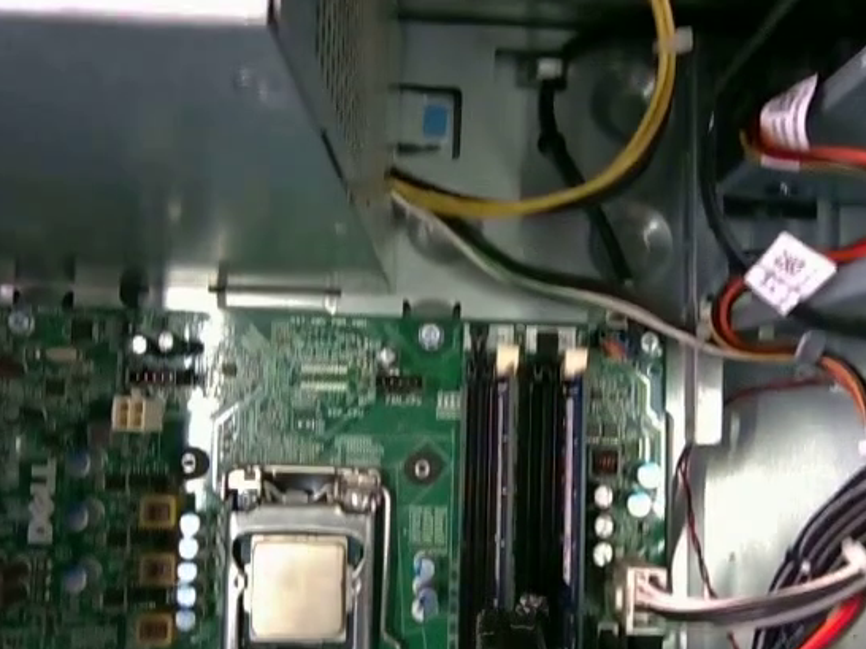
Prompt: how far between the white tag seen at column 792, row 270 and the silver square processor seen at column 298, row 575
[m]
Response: 0.161 meters.

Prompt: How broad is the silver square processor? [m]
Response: 0.030 meters.

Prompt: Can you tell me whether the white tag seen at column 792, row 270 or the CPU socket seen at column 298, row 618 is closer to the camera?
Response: The white tag.

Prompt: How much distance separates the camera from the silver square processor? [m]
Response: 0.196 meters.

